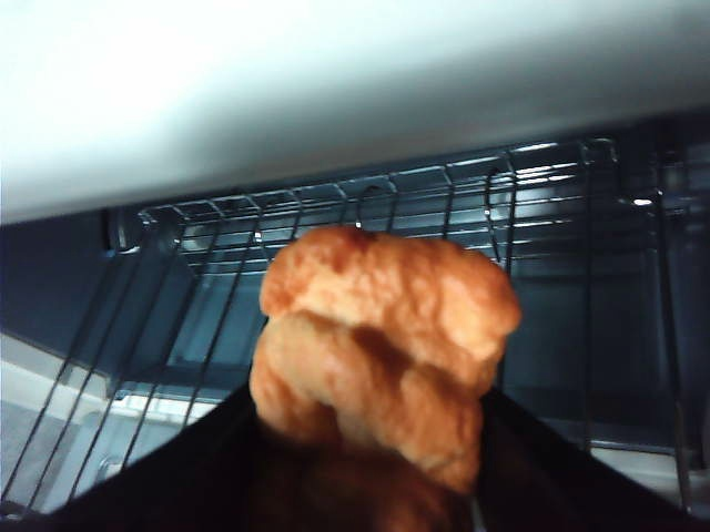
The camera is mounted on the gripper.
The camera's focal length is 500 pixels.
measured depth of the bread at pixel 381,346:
3.4 in
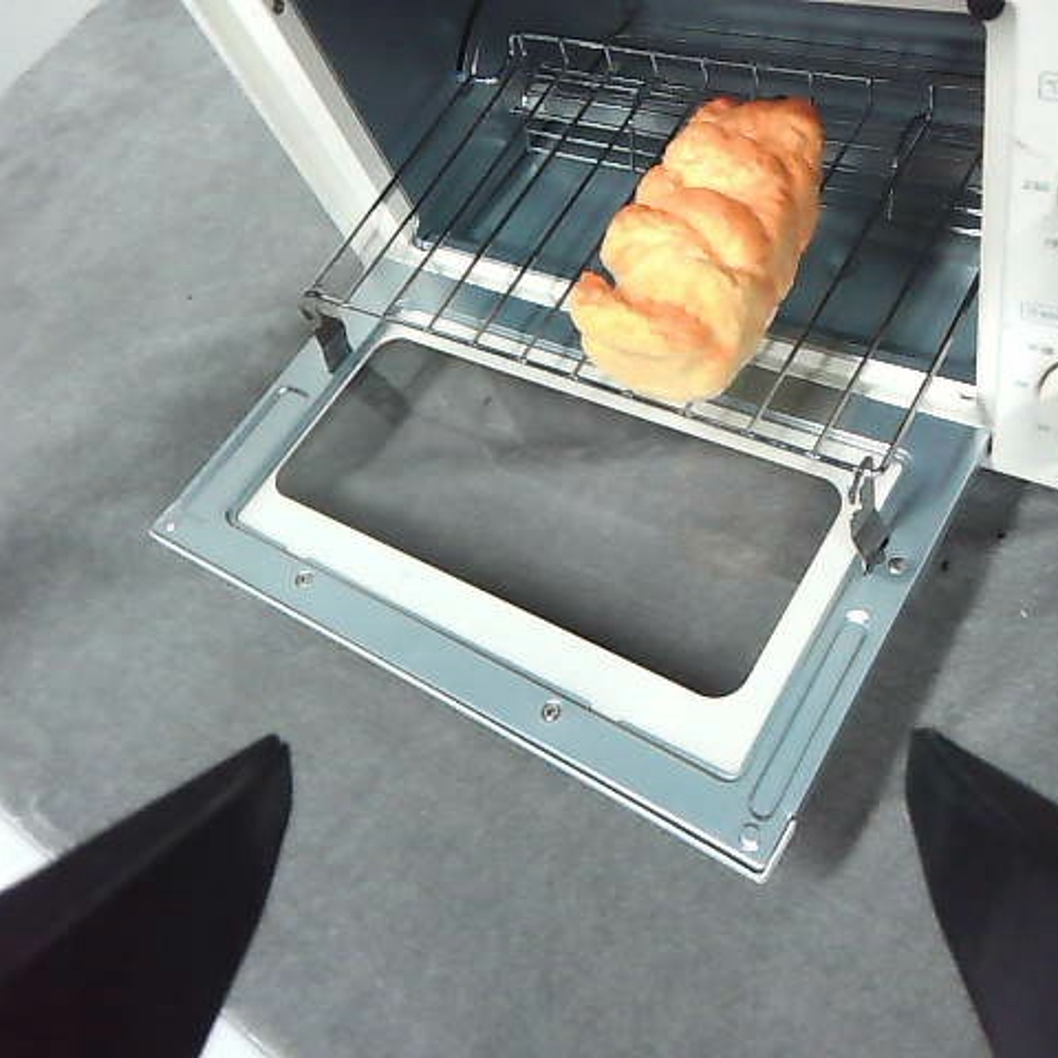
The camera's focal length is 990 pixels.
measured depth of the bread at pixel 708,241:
11.9 in
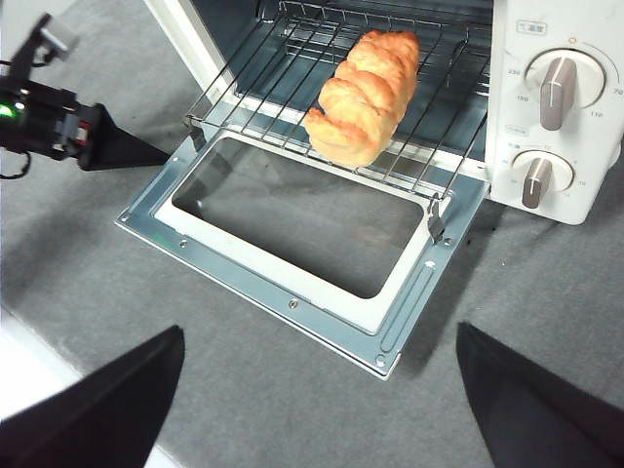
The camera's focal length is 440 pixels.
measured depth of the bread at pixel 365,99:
11.6 in
